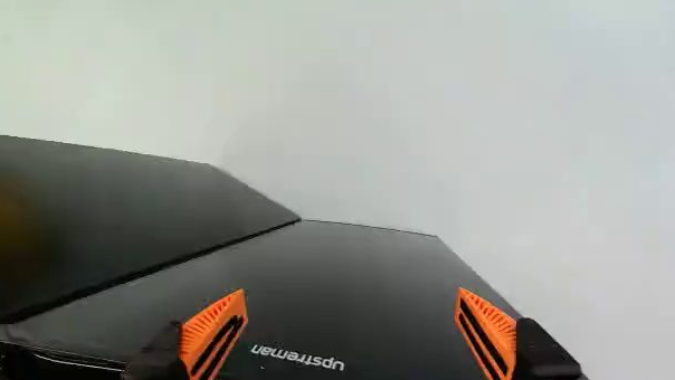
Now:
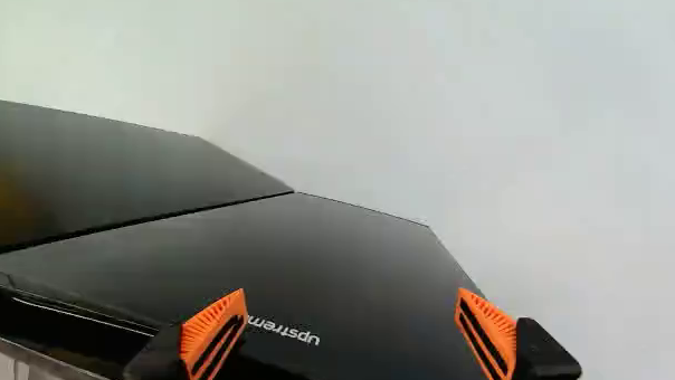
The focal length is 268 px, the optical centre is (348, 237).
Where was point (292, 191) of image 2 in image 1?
[299, 219]
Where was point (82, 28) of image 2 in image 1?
[100, 57]
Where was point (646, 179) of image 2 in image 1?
[647, 214]
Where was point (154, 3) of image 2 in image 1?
[172, 37]
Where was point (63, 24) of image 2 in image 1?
[81, 52]
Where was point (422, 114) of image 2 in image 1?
[427, 148]
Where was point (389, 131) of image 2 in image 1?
[395, 163]
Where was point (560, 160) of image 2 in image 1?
[562, 194]
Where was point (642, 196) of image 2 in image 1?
[643, 230]
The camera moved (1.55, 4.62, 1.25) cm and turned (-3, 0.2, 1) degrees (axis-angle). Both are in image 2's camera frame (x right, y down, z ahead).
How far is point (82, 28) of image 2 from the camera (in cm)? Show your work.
Same point in image 1: (100, 57)
Lens distortion: too large to triangulate
Depth by eye ≈ 91.0 cm
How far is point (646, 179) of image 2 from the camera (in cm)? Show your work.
Same point in image 1: (647, 214)
Lens distortion: too large to triangulate
Depth by eye ≈ 77.6 cm
